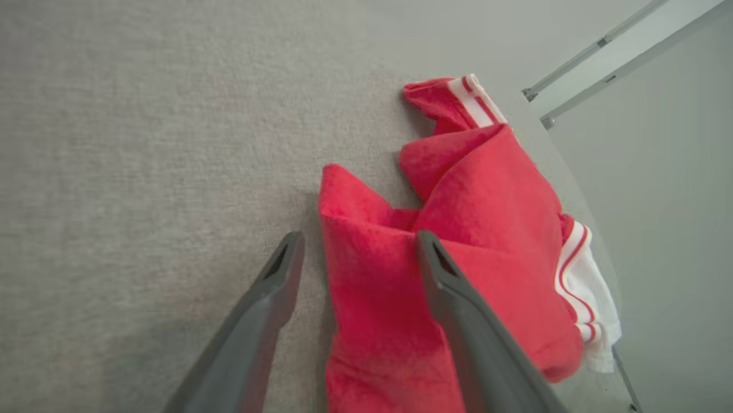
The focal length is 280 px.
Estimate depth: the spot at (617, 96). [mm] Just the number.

889

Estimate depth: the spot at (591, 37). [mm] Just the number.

877

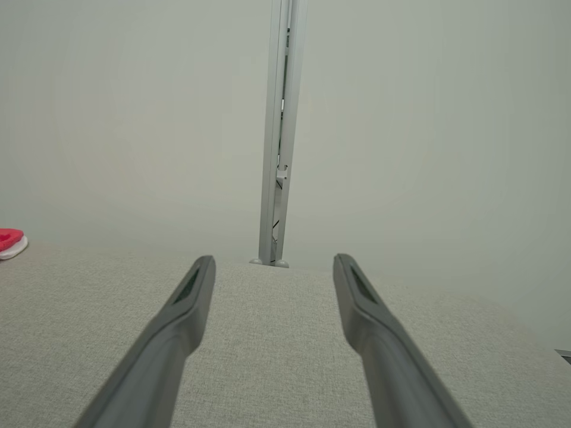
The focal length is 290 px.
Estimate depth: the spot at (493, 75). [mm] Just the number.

658

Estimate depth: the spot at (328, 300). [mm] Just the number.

411

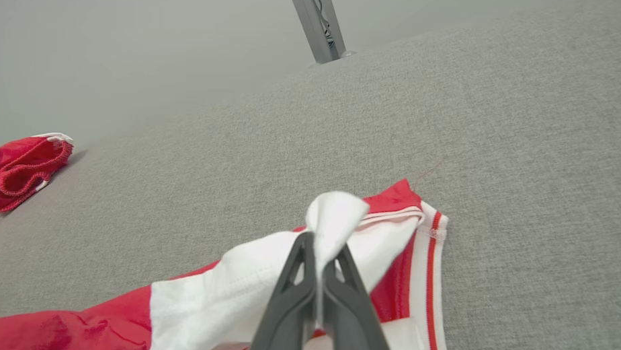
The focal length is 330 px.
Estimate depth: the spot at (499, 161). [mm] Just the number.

214

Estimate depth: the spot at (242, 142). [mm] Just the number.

337

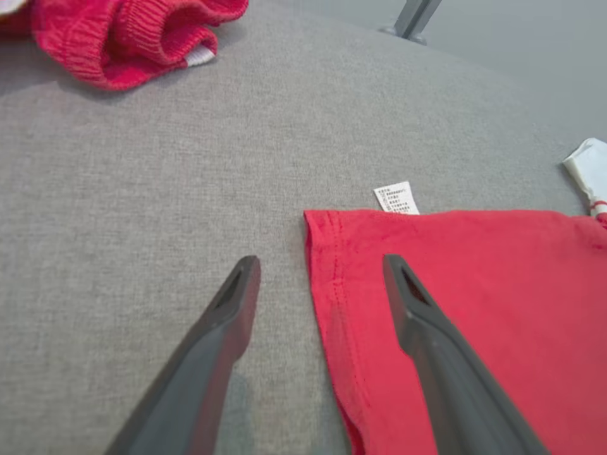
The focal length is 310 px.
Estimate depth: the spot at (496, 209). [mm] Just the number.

222

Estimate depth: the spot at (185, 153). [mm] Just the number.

172

